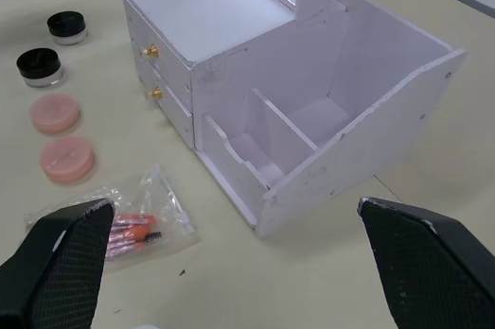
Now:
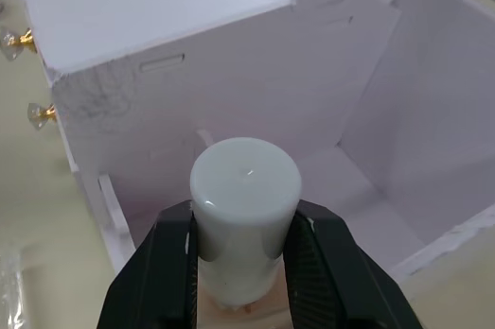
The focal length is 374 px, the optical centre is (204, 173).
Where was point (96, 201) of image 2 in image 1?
[202, 131]
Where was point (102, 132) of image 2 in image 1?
[209, 91]
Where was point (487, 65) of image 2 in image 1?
[391, 37]
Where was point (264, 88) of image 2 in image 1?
[284, 62]
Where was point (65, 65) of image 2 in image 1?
[197, 58]
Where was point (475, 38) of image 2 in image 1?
[384, 25]
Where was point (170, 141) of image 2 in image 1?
[238, 94]
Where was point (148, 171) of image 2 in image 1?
[226, 113]
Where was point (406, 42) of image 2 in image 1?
[355, 29]
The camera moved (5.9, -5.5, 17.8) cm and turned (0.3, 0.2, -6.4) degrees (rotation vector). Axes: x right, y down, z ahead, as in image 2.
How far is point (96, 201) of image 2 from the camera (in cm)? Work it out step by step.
Same point in image 1: (202, 131)
Lens distortion: small
Without the rotation = (202, 131) rotated by (-0.3, -0.2, 6.4) degrees = (205, 133)
Parallax in x = 205 - 96 = 109 px
Pixels from centre = 205 - 204 = 1 px
Depth = (focal length · move right - pixels from centre · move ahead) / parallax = (374 · 5.9 - 1 · 17.8) / 109 = (2206.6 - 17.8) / 109 = 2188.8 / 109 = 20.1 cm
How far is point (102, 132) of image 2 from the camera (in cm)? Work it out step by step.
Same point in image 1: (209, 91)
Lens distortion: small
Without the rotation = (209, 91) rotated by (-0.3, -0.2, 6.4) degrees = (217, 94)
Parallax in x = 217 - 102 = 115 px
Pixels from centre = 217 - 204 = 13 px
Depth = (focal length · move right - pixels from centre · move ahead) / parallax = (374 · 5.9 - 13 · 17.8) / 115 = (2206.6 - 231.4) / 115 = 1975.2 / 115 = 17.2 cm
